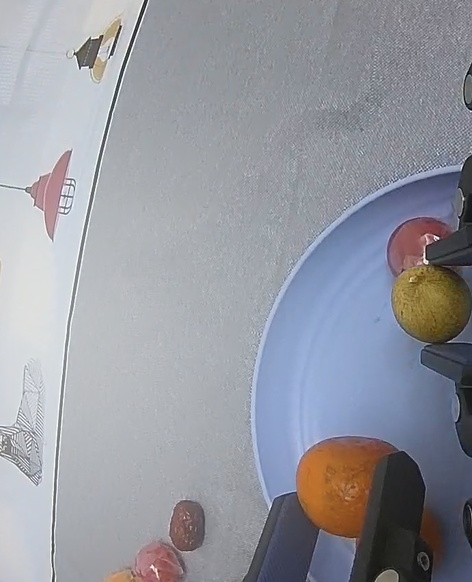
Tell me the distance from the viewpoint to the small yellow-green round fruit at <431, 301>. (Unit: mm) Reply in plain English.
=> About 135mm from the camera.
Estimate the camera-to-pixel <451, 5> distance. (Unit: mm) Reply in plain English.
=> Around 202mm.
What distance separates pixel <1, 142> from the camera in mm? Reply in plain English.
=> Pixel <1, 142> sits about 454mm away.
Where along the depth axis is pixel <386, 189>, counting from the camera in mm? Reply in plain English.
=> Maybe 194mm.
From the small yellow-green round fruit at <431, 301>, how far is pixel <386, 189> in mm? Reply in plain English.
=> Around 74mm.
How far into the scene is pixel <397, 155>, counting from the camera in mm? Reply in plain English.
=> Around 220mm.
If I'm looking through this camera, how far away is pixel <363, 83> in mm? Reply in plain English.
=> 235mm or so.
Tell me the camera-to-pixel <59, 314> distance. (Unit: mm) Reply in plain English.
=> I'd estimate 432mm.
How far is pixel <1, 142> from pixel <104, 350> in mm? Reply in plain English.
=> That's roughly 245mm.
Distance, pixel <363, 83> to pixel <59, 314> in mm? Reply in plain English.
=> Looks like 318mm.
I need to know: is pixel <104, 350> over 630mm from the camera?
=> No
